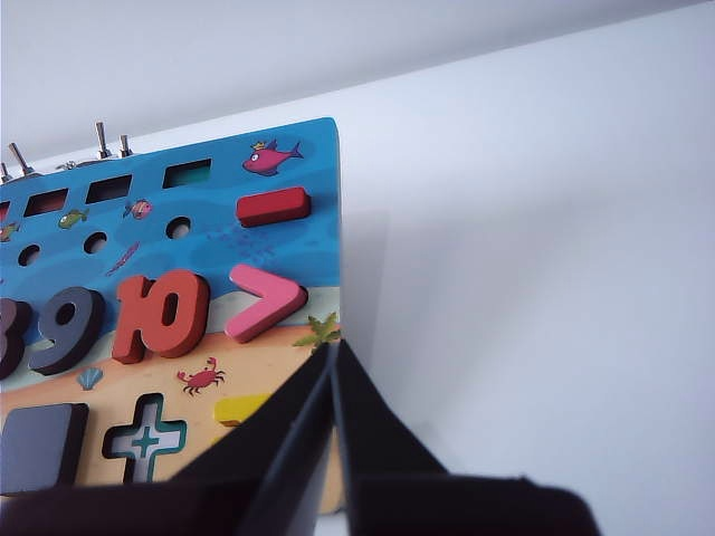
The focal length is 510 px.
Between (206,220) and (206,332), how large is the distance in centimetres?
5.8

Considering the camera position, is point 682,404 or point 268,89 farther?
point 268,89

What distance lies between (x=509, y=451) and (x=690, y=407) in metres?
0.066

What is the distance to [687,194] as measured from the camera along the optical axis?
26.6cm

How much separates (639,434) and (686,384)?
0.029 meters

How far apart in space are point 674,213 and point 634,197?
2.3 centimetres

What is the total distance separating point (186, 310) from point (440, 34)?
41.5cm

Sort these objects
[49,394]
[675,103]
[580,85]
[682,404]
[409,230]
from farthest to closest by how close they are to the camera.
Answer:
[580,85] → [675,103] → [409,230] → [49,394] → [682,404]

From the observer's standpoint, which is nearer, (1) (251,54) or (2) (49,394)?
(2) (49,394)

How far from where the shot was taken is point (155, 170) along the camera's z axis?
263mm

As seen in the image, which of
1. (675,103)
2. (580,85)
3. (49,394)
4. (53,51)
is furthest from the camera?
(53,51)

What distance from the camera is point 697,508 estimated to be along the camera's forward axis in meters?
0.157

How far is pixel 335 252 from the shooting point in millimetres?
213

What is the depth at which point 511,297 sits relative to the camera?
239 millimetres

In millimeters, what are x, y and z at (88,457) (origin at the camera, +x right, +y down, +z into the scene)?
(-106, 74, 197)

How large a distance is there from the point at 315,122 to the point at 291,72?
12.31 inches

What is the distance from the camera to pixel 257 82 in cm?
54.0

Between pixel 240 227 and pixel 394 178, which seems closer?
pixel 240 227

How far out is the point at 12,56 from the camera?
0.515 m

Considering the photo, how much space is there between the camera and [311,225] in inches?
8.78

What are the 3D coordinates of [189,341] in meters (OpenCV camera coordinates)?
(-0.070, 0.030, 0.204)

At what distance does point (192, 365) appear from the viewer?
0.671 ft

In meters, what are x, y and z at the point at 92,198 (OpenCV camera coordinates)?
(-0.143, -0.036, 0.268)
